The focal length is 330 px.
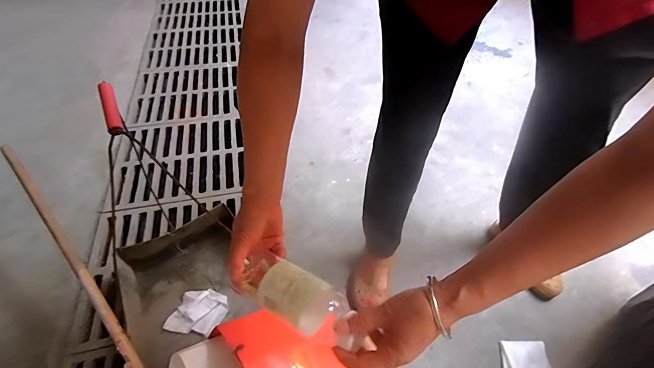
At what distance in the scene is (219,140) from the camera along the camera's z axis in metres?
1.217

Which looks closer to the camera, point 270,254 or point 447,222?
point 270,254

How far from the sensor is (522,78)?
1543 millimetres

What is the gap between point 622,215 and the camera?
0.830ft

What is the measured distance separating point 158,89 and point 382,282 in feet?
4.013

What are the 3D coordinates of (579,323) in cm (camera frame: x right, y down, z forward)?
(58.7, 32.4, 77.5)

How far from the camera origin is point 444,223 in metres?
1.018

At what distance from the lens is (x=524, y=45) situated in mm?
1721

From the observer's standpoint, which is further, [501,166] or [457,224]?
[501,166]

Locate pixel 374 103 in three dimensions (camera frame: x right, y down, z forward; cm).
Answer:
(20.3, -34.0, 140.5)

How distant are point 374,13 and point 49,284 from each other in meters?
1.844

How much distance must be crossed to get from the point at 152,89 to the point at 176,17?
0.714 metres

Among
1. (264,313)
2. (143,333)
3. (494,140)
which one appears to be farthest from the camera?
(494,140)

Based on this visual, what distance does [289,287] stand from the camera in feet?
1.277

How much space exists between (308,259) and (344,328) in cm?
56.4

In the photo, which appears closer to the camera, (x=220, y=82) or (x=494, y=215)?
(x=494, y=215)

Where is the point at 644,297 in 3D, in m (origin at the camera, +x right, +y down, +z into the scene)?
(0.667, 0.239, 0.699)

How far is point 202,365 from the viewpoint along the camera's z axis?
1.998 ft

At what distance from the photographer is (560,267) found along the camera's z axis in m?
0.280

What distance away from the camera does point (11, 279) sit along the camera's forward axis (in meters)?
0.845

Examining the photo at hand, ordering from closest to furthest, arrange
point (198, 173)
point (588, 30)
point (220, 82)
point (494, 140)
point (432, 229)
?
point (588, 30)
point (432, 229)
point (198, 173)
point (494, 140)
point (220, 82)

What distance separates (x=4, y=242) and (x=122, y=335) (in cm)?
54.2

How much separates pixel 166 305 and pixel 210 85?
99.7 cm
